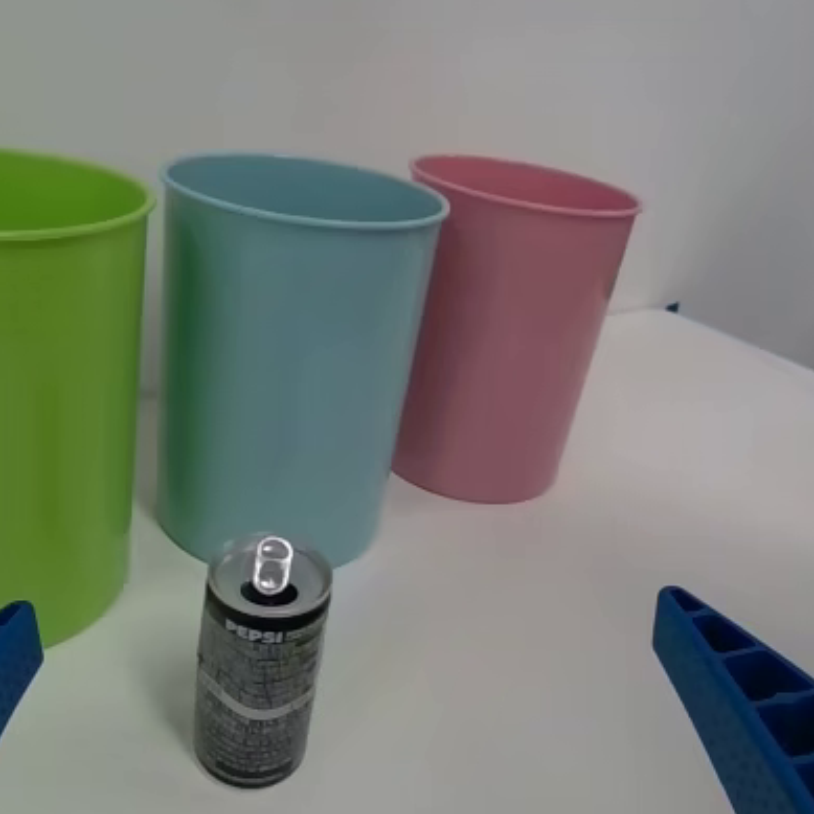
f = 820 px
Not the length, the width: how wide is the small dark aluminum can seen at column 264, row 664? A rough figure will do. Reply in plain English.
Side to side, the width of the small dark aluminum can seen at column 264, row 664 is about 5 cm.

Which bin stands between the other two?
The light blue bin stands between the green bin and the pink bin.

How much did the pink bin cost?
The photo doesn't show what the pink bin cost, so I can't tell.

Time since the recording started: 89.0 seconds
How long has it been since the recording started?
It has been 89.0 seconds since the recording started.

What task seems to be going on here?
The gripper seems to be about to pick up the drink can, perhaps to sort it into one of the bins.

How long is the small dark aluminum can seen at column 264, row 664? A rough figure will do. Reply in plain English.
Measured along its longest side, the small dark aluminum can seen at column 264, row 664 is about 11 cm.

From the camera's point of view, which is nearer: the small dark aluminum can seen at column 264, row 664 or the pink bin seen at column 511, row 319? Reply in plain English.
In the depth comparison of the small dark aluminum can seen at column 264, row 664 and the pink bin seen at column 511, row 319, the closer one is the small dark aluminum can.

